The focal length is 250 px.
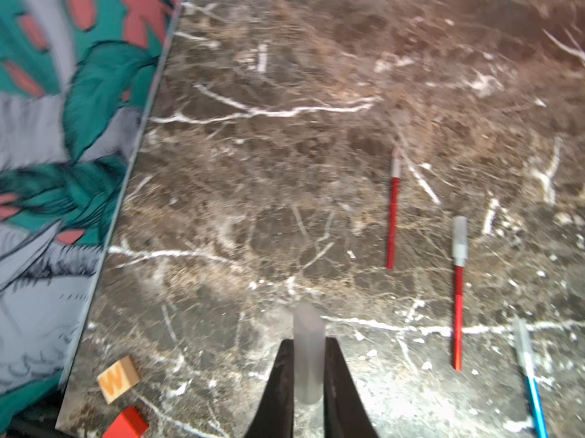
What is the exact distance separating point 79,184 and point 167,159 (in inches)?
4.28

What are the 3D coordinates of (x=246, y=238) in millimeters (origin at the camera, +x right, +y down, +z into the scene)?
(-52, 21, 291)

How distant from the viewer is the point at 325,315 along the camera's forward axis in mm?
265

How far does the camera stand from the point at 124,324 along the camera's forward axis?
30.2cm

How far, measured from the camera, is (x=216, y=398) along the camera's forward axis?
0.898 feet

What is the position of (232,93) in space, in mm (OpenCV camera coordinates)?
(-76, -151, 319)

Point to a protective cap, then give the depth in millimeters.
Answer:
(308, 333), 84 millimeters

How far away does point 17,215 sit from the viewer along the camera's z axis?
0.269m

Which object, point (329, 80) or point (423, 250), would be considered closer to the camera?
point (423, 250)

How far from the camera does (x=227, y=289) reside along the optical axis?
0.942 feet

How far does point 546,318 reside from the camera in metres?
0.229

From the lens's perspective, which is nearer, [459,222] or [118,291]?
[459,222]

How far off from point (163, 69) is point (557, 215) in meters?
0.497

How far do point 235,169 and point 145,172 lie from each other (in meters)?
0.118

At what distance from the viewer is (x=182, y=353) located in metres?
0.286

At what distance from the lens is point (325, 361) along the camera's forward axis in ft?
0.296

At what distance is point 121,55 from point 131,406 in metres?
0.401
